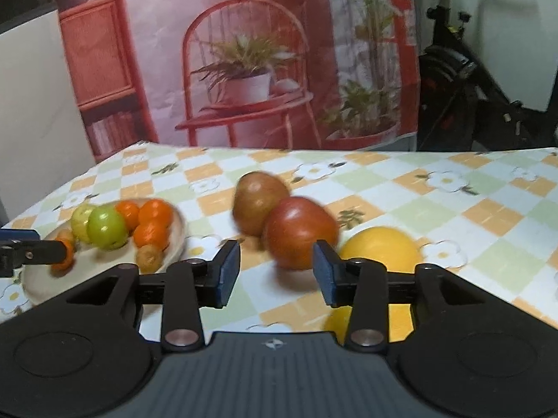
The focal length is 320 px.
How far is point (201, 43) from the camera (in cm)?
85.3
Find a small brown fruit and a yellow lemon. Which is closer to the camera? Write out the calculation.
Small brown fruit: pixel (260, 190), depth ≈ 29.3 cm
Yellow lemon: pixel (382, 244), depth ≈ 19.7 cm
Compare the depths: 19.7 < 29.3
Answer: yellow lemon
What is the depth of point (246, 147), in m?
1.017
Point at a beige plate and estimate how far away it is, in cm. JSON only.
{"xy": [42, 284], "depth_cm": 24.7}
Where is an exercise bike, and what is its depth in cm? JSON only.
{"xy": [465, 108], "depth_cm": 107.9}
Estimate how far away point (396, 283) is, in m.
0.087
